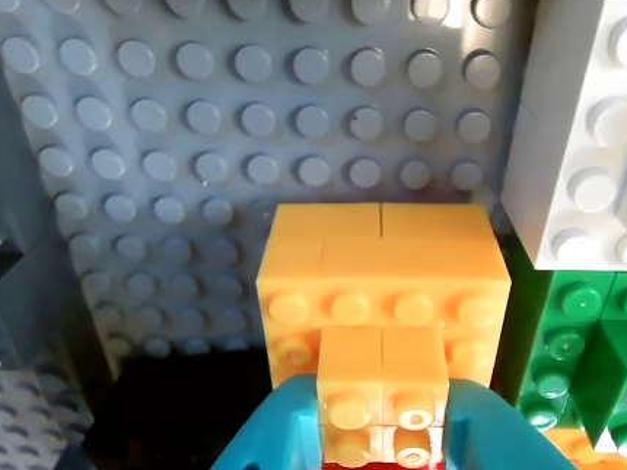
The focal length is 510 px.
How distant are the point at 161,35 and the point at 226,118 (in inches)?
0.53

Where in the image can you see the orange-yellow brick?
(375, 399)

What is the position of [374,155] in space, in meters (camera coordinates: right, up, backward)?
(0.009, 0.012, -0.078)

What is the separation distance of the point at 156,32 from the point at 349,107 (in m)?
0.028

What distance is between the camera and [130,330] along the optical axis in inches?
3.97

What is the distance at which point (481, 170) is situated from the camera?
7.7 centimetres

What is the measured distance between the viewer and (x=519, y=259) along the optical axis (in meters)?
0.076

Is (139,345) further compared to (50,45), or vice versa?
(139,345)

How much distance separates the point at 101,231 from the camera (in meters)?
0.089

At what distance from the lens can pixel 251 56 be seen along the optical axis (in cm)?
7.1

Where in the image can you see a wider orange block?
(381, 276)

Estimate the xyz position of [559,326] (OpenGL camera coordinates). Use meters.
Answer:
(0.033, -0.012, -0.066)

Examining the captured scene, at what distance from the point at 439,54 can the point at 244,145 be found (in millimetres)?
31

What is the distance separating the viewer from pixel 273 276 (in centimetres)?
6.4

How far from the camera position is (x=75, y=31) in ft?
0.239

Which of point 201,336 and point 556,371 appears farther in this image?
point 201,336

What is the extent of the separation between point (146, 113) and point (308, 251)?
0.032 m

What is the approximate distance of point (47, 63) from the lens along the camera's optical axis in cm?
7.5
